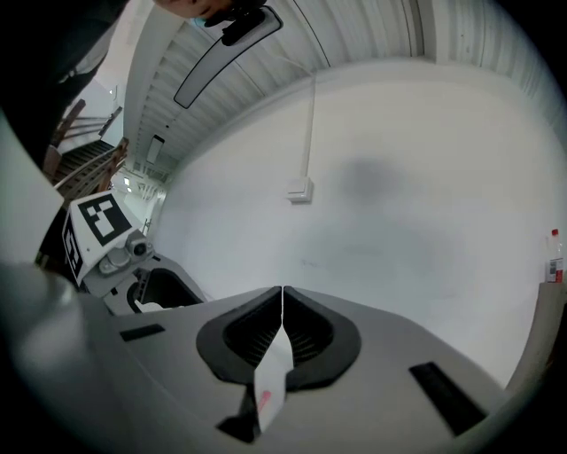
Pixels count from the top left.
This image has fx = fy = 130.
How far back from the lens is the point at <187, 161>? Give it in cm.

It's about 192.4 centimetres away.

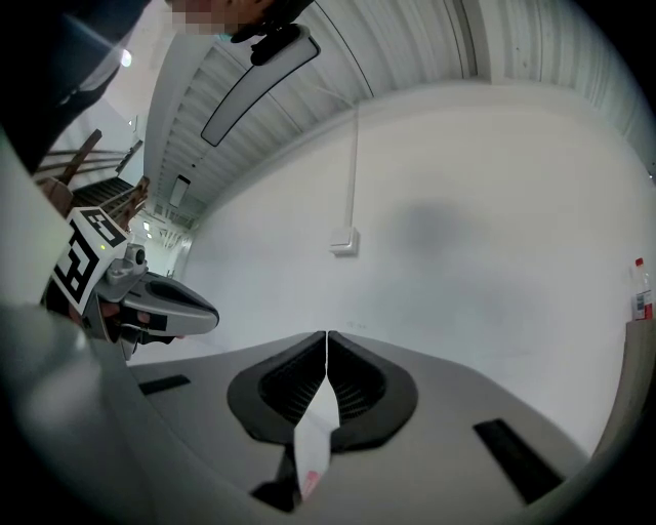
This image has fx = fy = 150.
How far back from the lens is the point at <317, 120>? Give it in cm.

It's about 111.7 centimetres away.

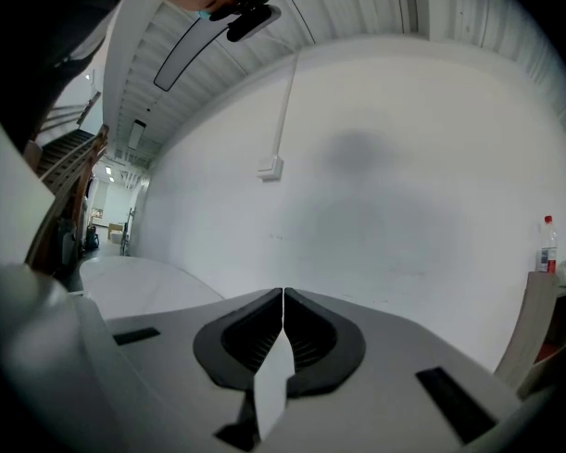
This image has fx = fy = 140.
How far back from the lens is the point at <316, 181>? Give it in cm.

It's about 44.0 centimetres away.

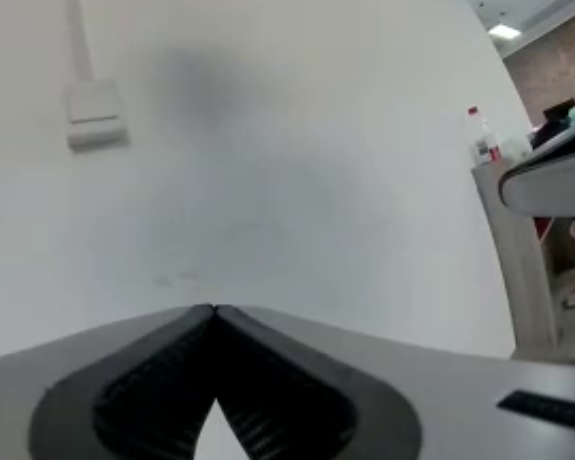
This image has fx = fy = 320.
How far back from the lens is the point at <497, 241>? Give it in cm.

It's about 98.0 centimetres away.

